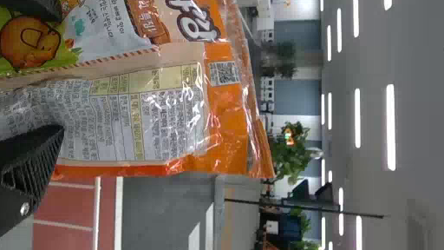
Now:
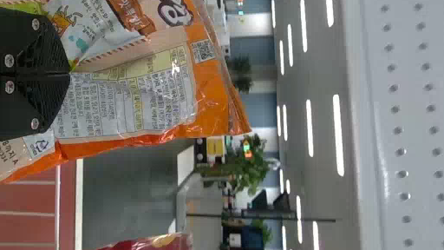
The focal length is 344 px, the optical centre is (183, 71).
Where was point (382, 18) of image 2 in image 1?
out of view
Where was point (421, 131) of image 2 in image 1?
out of view
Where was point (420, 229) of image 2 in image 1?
out of view
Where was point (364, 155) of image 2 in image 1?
out of view
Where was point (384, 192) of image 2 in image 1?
out of view
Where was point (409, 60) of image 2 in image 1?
out of view
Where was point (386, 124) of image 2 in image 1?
out of view
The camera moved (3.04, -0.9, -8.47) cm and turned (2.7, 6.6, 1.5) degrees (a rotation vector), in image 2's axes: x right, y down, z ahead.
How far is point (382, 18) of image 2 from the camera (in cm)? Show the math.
Match in image 1: out of view, so can't triangulate
Depth by eye ~ 26.7 cm
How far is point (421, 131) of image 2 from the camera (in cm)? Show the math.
Match in image 1: out of view, so can't triangulate
Depth by eye ~ 25.2 cm
